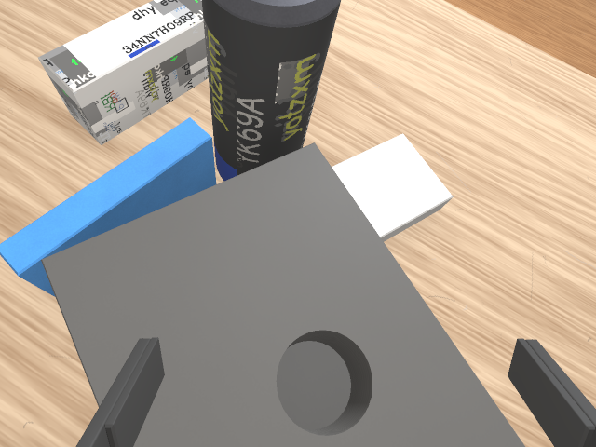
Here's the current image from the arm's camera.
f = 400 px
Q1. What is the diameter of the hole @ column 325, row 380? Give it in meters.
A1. 0.035 meters.

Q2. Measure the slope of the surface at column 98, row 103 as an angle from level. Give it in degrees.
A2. 90°.

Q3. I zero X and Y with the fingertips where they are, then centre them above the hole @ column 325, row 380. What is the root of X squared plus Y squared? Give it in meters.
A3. 0.006 meters.

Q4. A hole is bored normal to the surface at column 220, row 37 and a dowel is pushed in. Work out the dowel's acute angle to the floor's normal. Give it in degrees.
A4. 90°.

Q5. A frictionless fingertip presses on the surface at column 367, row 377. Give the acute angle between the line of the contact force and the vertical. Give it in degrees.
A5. 89°.

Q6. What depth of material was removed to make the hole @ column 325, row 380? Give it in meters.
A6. 0.030 meters.

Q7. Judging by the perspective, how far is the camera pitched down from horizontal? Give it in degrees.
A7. 65°.

